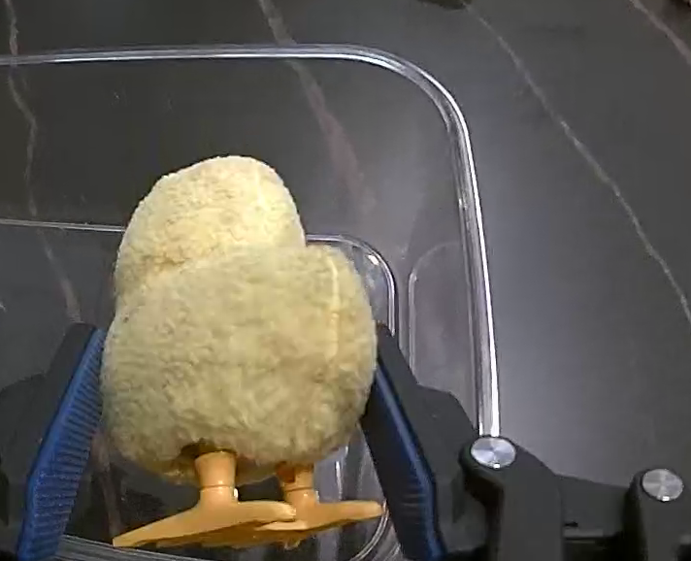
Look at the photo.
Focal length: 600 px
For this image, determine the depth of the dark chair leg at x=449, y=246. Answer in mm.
not in frame
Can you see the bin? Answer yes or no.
yes
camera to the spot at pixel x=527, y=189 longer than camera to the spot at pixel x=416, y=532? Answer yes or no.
yes
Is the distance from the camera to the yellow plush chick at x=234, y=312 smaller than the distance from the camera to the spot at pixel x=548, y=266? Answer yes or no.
yes
